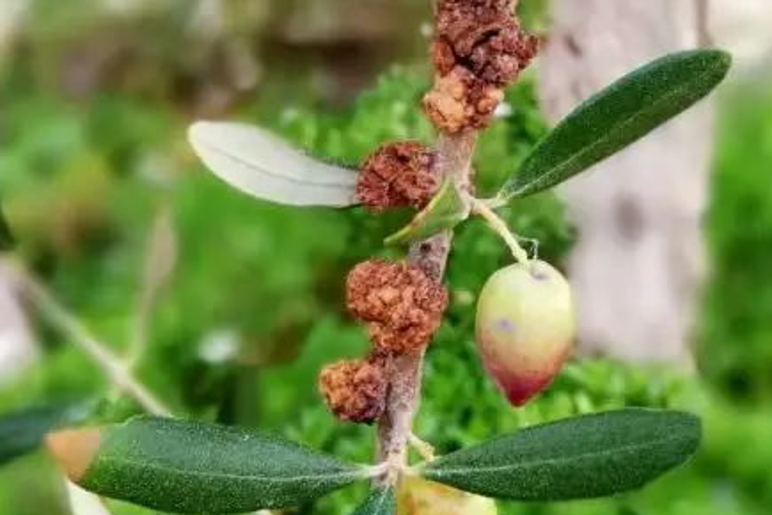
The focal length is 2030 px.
Ignore everything else; how wide is the olive leaf @ (208, 469)? No need to be exact.
1 centimetre
What would a ruler say the small unripe olive @ (524, 327) is, lengthwise? No need to be exact.
2 centimetres
